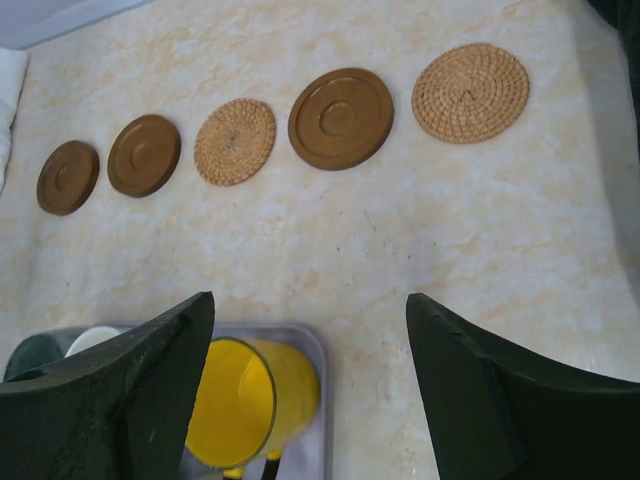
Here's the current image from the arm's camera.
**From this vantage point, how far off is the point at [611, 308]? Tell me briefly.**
Approximately 27.4 cm.

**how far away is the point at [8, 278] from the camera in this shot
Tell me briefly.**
I'd say 54.5 cm.

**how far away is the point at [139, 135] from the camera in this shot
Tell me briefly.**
Somewhere near 49.7 cm.

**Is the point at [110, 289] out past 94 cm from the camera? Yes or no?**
No.

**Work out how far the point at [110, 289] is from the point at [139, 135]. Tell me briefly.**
~19.6 cm

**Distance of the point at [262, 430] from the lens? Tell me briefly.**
I'd say 33.7 cm.

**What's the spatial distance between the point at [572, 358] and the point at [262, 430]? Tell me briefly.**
roughly 25.0 cm

